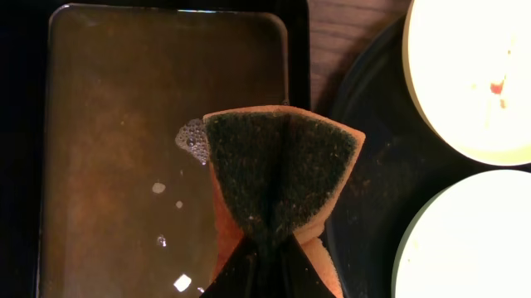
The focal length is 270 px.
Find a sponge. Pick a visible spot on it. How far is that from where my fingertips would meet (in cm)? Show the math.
Where the fingertips would meet: at (264, 244), depth ~ 9.5 cm
Sponge: at (284, 152), depth ~ 8.6 cm
Ahead = object depth - fingertip depth = 8.6 - 9.5 = -0.9 cm
Right of the fingertips ~ 0.7 cm
Down from the fingertips ~ -3.3 cm
Straight-line distance = sqrt(ahead**2 + right**2 + down**2) = sqrt((-0.9)**2 + 0.7**2 + (-3.3)**2) = 3.5 cm
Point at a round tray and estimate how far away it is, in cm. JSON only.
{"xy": [410, 165], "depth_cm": 21.9}
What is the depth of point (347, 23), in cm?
22.2
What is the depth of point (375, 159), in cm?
21.5
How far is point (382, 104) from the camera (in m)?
0.218
